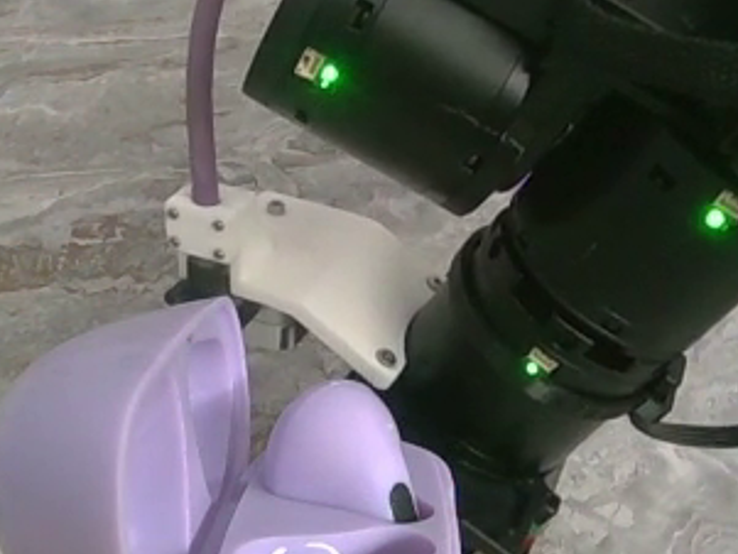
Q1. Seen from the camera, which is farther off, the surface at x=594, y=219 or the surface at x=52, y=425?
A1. The surface at x=594, y=219.

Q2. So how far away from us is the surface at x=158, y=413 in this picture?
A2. Around 74 millimetres.

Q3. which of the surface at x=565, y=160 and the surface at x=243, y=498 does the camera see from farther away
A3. The surface at x=565, y=160.

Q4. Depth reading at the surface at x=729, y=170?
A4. Around 190 millimetres.

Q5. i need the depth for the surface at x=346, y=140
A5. Around 212 millimetres.

